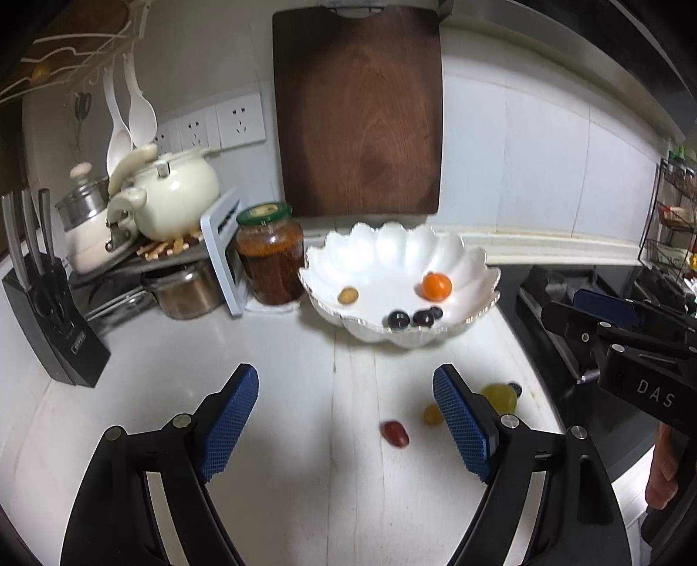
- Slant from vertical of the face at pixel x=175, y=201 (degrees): 4 degrees
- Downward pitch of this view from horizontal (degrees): 34 degrees
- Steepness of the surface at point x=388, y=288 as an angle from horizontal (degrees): 2 degrees
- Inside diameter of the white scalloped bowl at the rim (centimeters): 27.0 centimetres
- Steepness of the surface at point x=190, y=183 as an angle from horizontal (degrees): 80 degrees
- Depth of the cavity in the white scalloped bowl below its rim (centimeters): 6.1 centimetres
